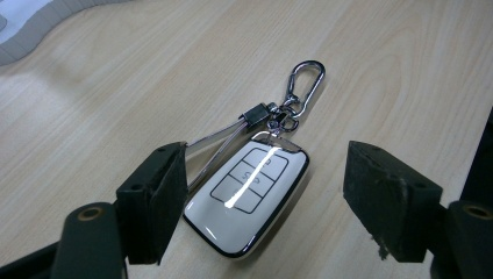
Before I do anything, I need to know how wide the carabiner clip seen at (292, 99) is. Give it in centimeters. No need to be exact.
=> Somewhere near 2cm.
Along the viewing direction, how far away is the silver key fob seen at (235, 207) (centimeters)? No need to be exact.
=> It's roughly 12cm from the lens.
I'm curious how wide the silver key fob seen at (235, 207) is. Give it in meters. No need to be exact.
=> roughly 0.04m
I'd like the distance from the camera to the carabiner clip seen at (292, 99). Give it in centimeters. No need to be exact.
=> That's 16cm.
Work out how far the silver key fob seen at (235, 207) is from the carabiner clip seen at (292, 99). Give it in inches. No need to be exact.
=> ~3in
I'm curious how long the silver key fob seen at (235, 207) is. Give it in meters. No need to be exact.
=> Roughly 0.06m at its longest.
